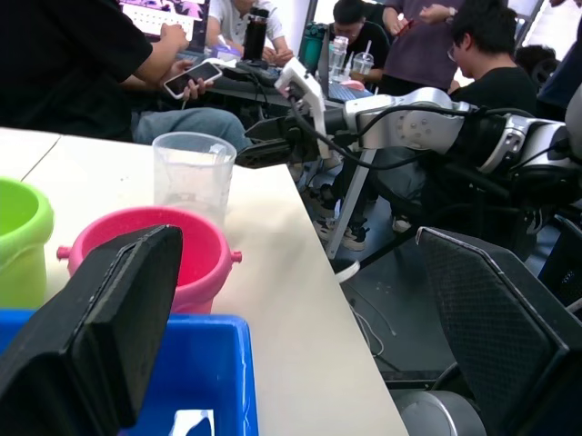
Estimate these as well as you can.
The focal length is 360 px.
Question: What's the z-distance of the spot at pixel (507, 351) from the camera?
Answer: It's about 65 millimetres away.

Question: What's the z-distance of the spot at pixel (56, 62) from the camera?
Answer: It's about 860 millimetres away.

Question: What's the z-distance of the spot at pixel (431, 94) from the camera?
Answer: It's about 398 millimetres away.

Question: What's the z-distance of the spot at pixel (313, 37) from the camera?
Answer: It's about 1052 millimetres away.

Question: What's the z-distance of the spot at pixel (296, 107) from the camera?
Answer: It's about 403 millimetres away.

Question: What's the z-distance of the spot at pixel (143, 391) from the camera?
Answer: It's about 73 millimetres away.

